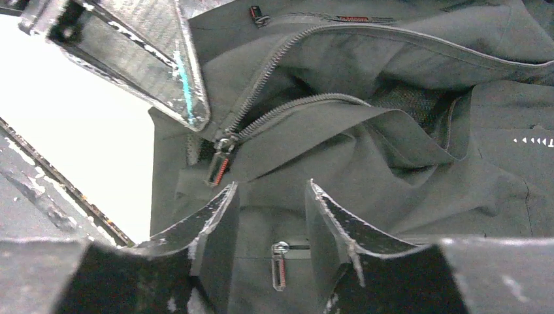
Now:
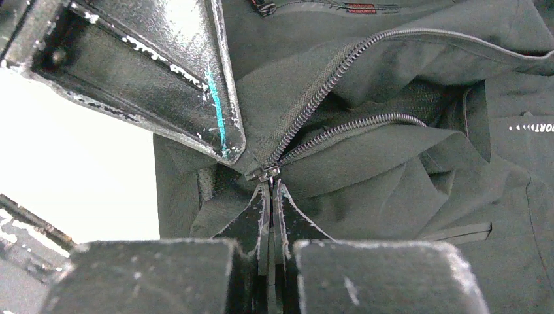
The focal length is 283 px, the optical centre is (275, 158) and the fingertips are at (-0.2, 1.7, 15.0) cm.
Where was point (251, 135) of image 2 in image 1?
[215, 109]
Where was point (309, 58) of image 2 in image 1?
[256, 47]
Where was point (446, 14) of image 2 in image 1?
[427, 22]
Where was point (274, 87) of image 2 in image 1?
[231, 70]
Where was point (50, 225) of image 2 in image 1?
[73, 186]
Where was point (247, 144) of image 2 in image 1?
[212, 116]
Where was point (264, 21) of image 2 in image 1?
[259, 31]
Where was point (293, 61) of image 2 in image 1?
[245, 49]
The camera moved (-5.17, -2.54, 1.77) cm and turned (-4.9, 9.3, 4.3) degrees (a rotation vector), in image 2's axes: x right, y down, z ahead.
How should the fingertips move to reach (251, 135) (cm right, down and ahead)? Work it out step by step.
Match in image 1: (215, 109)
Lens distortion: small
Without the rotation = (215, 109) rotated by (4.9, -9.3, -4.3) degrees = (158, 87)
Parallax in x = 158 - 251 = -93 px
Pixels from centre = 158 - 275 = -117 px
Depth = (focal length * move right - pixels from centre * move ahead) / parallax = (283 * (-5.17) - (-117) * 1.77) / (-93) = (-1463.11 - (-207.09)) / (-93) = -1256.02 / (-93) = 13.5 cm
Right of the camera = (x - centre x) * depth / focal length = (251 - 275) * 13.5 / 283 = -1.1 cm
Down from the camera = (y - centre y) * depth / focal length = (135 - 158) * 13.5 / 283 = -1.1 cm
From the fingertips = (right, down, depth) - fingertips = (-1.1, -1.1, 13.5) - (-0.2, 1.7, 15.0) = (-0.9, -2.8, -1.5) cm
Between the fingers? no
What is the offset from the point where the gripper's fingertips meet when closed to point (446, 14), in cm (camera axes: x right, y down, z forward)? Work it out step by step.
Match in image 1: (427, 22)
Lens distortion: small
Without the rotation = (427, 22) rotated by (4.9, -9.3, -4.3) degrees = (367, -8)
Parallax in x = 367 - 446 = -79 px
Pixels from centre = 367 - 275 = 92 px
Depth = (focal length * move right - pixels from centre * move ahead) / parallax = (283 * (-5.17) - 92 * 1.77) / (-79) = (-1463.11 - 162.84) / (-79) = -1625.95 / (-79) = 20.6 cm
Right of the camera = (x - centre x) * depth / focal length = (446 - 275) * 20.6 / 283 = 12.4 cm
Down from the camera = (y - centre y) * depth / focal length = (14 - 158) * 20.6 / 283 = -10.5 cm
From the fingertips = (right, down, depth) - fingertips = (12.4, -10.5, 20.6) - (-0.2, 1.7, 15.0) = (12.6, -12.2, 5.6) cm
Between the fingers? no
